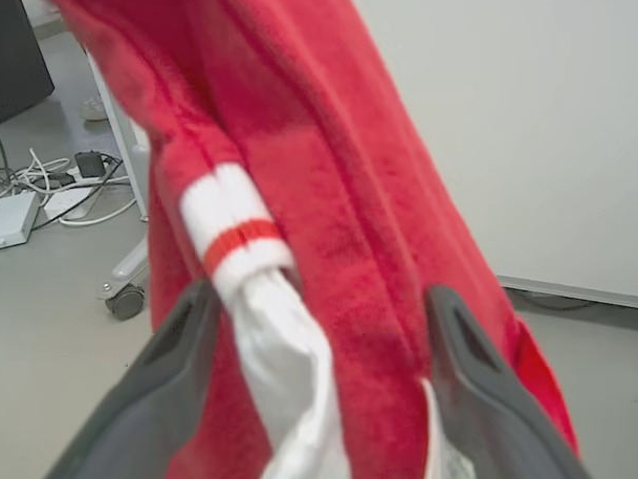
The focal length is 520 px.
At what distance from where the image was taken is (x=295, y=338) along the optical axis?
88 mm

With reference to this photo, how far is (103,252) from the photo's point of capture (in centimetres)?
108.1

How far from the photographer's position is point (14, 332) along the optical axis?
894 mm

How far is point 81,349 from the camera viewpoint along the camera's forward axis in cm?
83.9

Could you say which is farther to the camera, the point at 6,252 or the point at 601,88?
the point at 6,252

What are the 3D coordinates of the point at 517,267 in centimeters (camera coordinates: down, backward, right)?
(4.2, -75.0, 29.1)

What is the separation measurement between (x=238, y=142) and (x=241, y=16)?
21 millimetres

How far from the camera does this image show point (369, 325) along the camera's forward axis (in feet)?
0.321

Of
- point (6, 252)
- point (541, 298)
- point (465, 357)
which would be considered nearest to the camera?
point (465, 357)

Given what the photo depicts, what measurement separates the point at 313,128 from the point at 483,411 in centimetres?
5.5

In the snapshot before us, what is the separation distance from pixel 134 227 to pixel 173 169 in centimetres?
112.6

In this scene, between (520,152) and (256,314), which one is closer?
(256,314)

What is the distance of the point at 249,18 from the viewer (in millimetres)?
84

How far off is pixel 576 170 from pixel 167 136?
65.6 cm

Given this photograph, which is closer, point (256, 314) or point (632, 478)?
point (256, 314)

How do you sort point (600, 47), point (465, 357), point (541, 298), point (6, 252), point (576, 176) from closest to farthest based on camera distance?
1. point (465, 357)
2. point (600, 47)
3. point (576, 176)
4. point (541, 298)
5. point (6, 252)

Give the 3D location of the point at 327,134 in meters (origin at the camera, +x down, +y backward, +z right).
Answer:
(-0.019, -0.093, 0.001)

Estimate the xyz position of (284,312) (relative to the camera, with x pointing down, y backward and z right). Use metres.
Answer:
(0.013, -0.089, -0.006)

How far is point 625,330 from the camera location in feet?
2.482

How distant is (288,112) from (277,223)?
20 millimetres

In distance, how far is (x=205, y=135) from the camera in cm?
9.2

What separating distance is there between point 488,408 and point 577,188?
66.1 cm

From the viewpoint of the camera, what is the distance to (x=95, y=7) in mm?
84
